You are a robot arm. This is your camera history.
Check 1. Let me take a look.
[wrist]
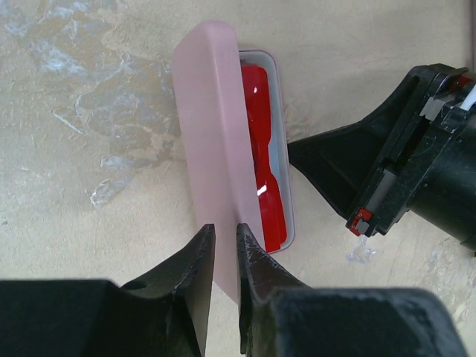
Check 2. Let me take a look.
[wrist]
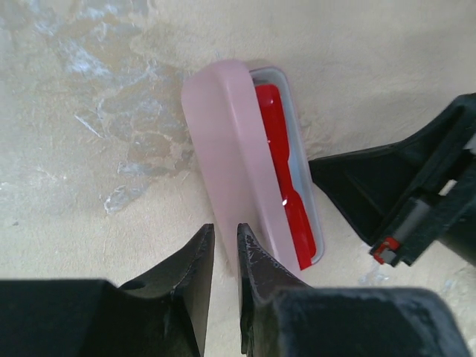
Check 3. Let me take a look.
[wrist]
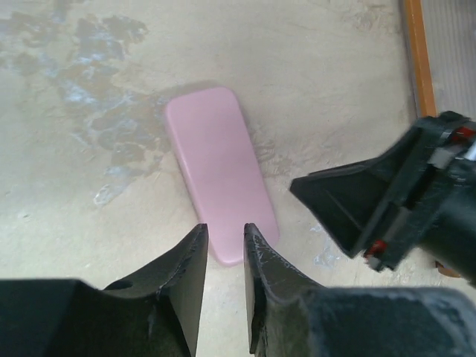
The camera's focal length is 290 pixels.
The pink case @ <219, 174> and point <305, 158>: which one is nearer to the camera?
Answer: The pink case @ <219, 174>
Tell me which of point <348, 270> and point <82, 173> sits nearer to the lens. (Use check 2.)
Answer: Point <82, 173>
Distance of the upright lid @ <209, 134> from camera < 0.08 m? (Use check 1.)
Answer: No
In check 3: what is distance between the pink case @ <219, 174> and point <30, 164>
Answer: 0.157 m
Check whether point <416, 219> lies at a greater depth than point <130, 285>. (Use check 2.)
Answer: Yes
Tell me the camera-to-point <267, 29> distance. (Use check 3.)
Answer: 0.314 m
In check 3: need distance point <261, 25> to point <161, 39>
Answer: 0.110 m
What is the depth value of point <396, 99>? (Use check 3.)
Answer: 0.381 m
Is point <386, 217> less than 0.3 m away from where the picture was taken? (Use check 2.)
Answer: Yes
